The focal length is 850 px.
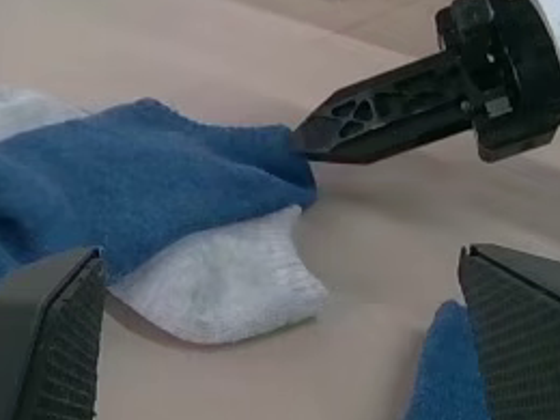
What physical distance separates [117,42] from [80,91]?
0.081 metres

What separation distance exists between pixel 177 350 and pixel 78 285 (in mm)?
186

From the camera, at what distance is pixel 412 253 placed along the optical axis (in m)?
0.330

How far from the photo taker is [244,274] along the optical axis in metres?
0.286

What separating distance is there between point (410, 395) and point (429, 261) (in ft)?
0.243

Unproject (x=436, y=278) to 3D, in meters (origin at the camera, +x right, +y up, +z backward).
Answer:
(0.056, -0.025, -0.316)

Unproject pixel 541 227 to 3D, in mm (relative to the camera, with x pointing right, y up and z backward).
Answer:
(105, -7, -354)

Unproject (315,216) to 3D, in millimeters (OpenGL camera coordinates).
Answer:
(14, -3, -346)

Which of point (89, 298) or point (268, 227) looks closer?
point (89, 298)

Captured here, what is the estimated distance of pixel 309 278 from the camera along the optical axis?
0.289 meters

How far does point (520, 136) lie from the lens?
0.330 metres

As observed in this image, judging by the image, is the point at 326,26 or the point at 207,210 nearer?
the point at 207,210

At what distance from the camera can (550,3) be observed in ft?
0.964

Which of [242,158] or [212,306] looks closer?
[212,306]

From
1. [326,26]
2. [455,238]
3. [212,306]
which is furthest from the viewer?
[326,26]

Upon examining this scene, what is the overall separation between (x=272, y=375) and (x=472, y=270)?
0.165 m

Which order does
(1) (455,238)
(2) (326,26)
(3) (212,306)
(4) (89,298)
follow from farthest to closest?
1. (2) (326,26)
2. (1) (455,238)
3. (3) (212,306)
4. (4) (89,298)

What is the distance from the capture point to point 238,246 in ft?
0.977

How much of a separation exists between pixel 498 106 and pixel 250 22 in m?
0.273

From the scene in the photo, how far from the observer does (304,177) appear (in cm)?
35.4

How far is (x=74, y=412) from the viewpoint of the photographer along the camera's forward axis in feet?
0.269

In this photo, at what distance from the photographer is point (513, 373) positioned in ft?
0.305

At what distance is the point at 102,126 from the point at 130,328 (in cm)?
10.5
